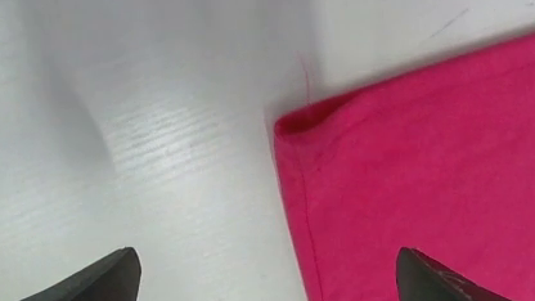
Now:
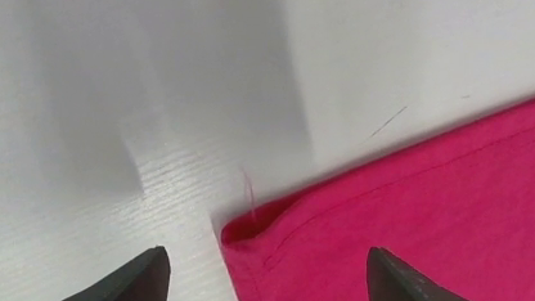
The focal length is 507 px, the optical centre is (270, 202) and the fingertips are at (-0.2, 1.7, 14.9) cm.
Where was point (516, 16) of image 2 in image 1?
out of view
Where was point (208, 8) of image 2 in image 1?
out of view
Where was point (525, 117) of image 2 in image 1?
out of view
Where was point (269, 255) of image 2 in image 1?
[320, 153]
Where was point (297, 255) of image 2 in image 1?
[346, 159]
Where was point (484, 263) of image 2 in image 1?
[524, 190]
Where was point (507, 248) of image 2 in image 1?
out of view
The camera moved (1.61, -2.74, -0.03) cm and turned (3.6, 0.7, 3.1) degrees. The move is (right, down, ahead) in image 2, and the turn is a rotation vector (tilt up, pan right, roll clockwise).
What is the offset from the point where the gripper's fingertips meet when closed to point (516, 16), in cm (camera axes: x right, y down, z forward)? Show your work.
Match in image 1: out of view, so can't triangulate
Depth: about 18.5 cm
Right of the camera: about 9.1 cm
Down from the camera: about -6.9 cm
From the fingertips = (right, down, depth) - fingertips = (9.1, -6.9, 18.5) - (-0.2, 1.7, 14.9) = (9.3, -8.6, 3.6) cm
Would closing now pinch that exact spot? no
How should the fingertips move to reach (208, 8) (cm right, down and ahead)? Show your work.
Match in image 1: out of view, so can't triangulate
Depth: about 14.7 cm
Right of the camera = (x - centre x) * depth / focal length = (208 - 270) * 14.7 / 507 = -1.8 cm
Down from the camera = (y - centre y) * depth / focal length = (8 - 202) * 14.7 / 507 = -5.6 cm
From the fingertips = (right, down, depth) - fingertips = (-1.8, -5.6, 14.7) - (-0.2, 1.7, 14.9) = (-1.6, -7.3, -0.2) cm
Would closing now pinch that exact spot? no
